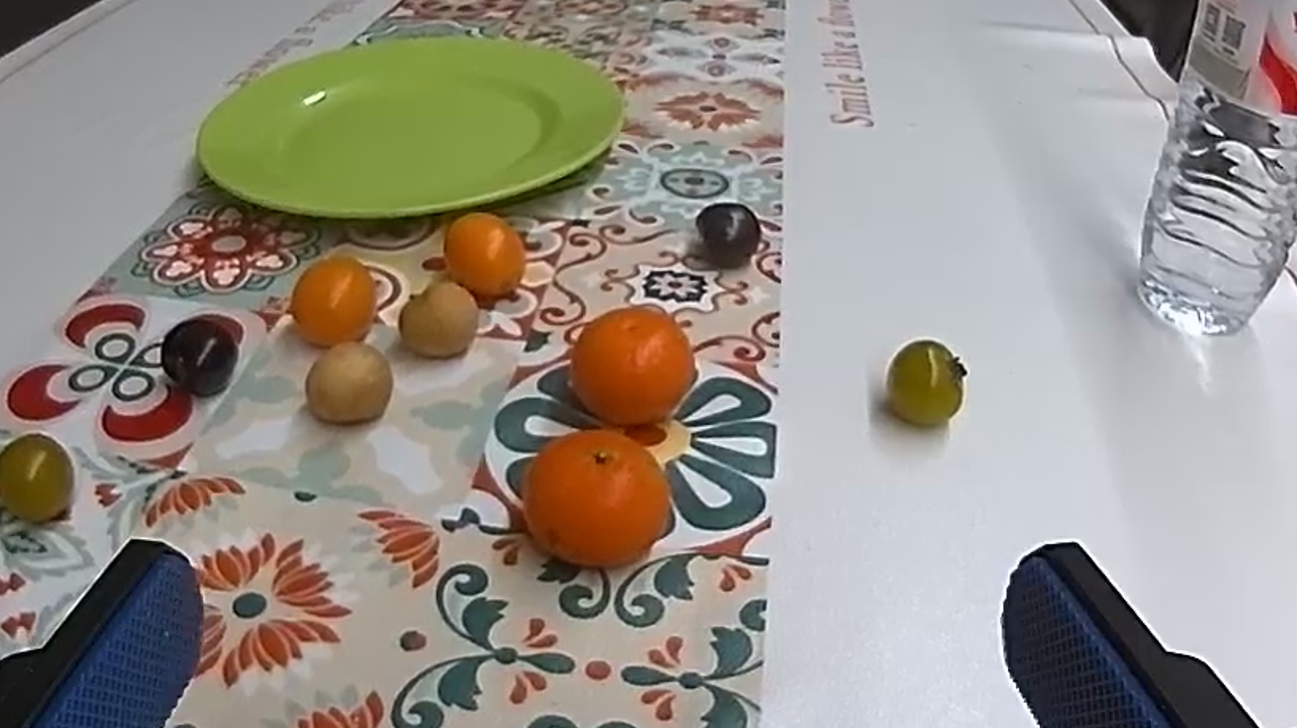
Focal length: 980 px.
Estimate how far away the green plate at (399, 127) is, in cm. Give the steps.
Real size ~ 21.9 cm
Opposite edges: (196, 143), (621, 111)
Size in the image = sqrt((621 - 196)**2 + (143 - 111)**2) = 426 px
Depth = focal length * real size / size in the image = 980 * 21.9 / 426 = 50.4 cm
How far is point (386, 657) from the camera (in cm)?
24.1
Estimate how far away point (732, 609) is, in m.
0.257
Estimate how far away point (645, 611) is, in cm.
25.8
